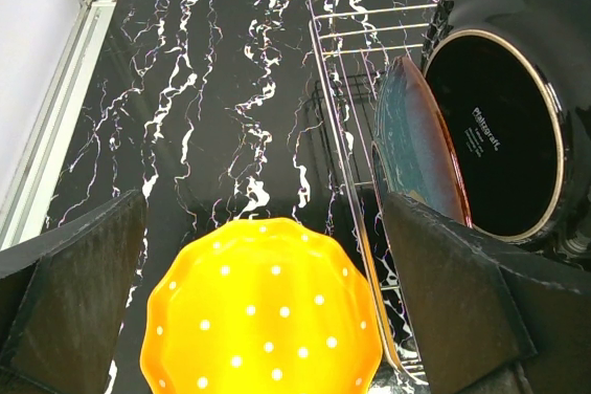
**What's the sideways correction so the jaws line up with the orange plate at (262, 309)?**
Should be 0.8 cm left.

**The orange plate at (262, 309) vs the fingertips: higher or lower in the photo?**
The orange plate at (262, 309) is lower in the photo.

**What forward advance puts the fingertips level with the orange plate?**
4.4 cm forward.

